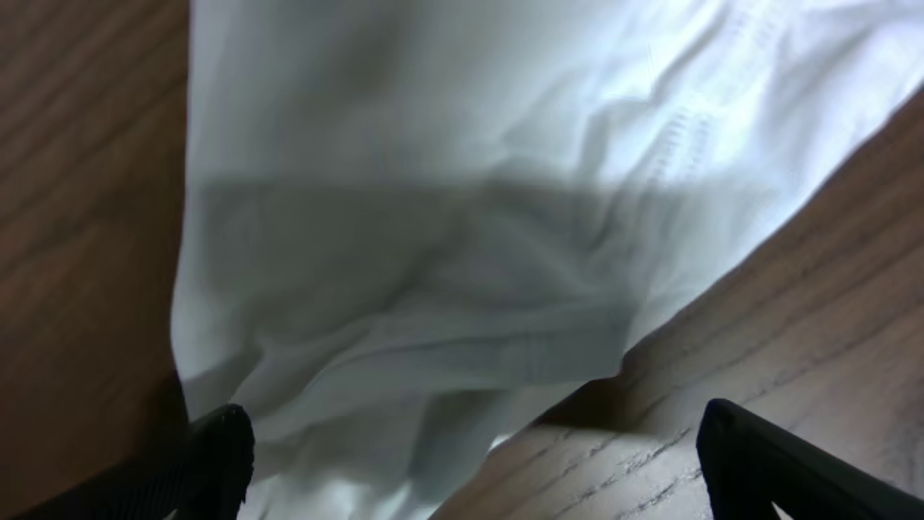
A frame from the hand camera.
What's the left/right, up/down, in/out move that gets the jaws onto the white cloth at 493,171? Tell me briefly.
=> 0.008 m right, 0.036 m up and 0.061 m forward to get there.
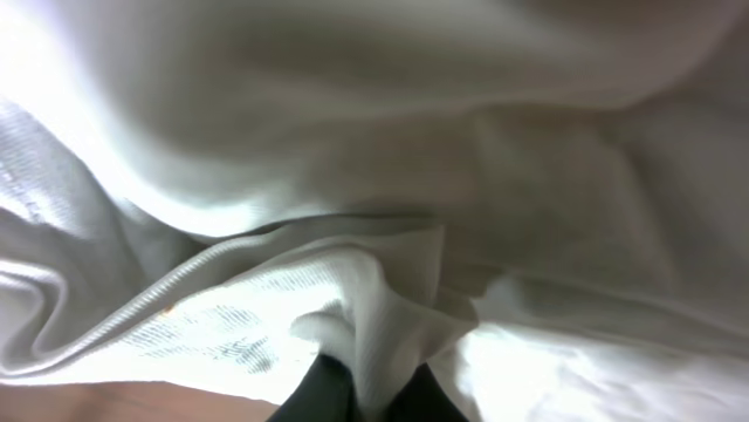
What's the left/right, up/down, in/out move that gets the jaws onto the white garment at 529,122? Tell me briefly.
=> 0.035 m right, 0.054 m up and 0.011 m forward to get there.
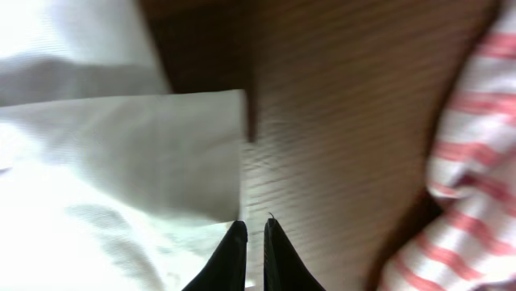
What's the left/right, up/down, in/out move that gets the jaws onto the coral-and-white striped garment at 457,258? Tell me briefly.
=> 0.103 m right, 0.036 m down and 0.025 m forward to get there.
